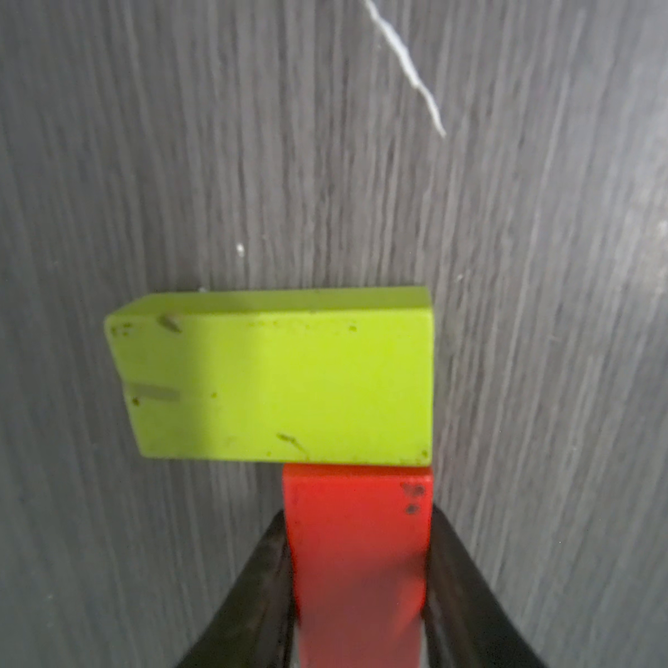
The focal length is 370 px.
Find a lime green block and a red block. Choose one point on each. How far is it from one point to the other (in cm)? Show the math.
Lime green block: pixel (271, 376), depth ~ 6.8 cm
Red block: pixel (359, 550), depth ~ 7.8 cm
Gap in the image plane ~ 3.9 cm
Depth gap = 7.8 - 6.8 = 1.0 cm
Straight-line distance = sqrt(gap in the image plane**2 + depth gap**2) = sqrt(3.9**2 + 1.0**2) = 4.0 cm
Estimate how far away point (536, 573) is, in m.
0.09
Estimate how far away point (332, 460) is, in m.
0.07
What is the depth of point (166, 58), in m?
0.06
